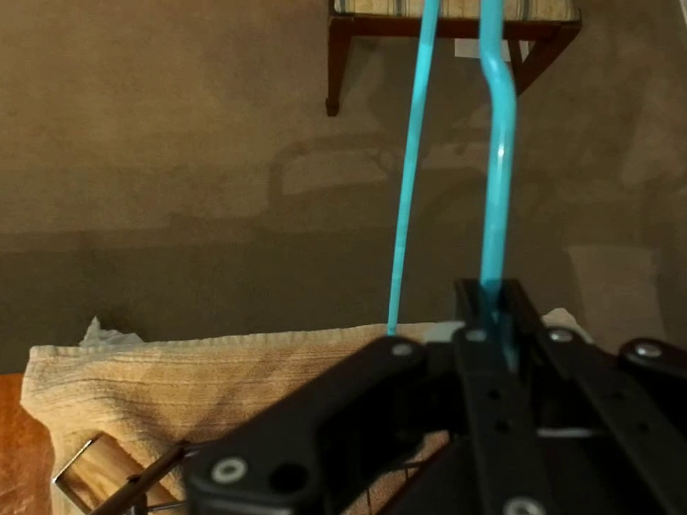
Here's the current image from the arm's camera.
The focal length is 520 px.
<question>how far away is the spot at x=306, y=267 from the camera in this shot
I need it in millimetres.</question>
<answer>1326 mm.</answer>
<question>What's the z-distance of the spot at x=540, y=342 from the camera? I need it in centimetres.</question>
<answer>12.3 cm.</answer>
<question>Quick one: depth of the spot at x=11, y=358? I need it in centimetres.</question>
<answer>125.0 cm.</answer>
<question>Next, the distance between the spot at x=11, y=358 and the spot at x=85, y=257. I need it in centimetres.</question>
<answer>27.0 cm.</answer>
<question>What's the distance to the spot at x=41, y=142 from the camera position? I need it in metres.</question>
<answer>1.334 m.</answer>
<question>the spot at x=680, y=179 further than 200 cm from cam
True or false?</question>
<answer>False.</answer>
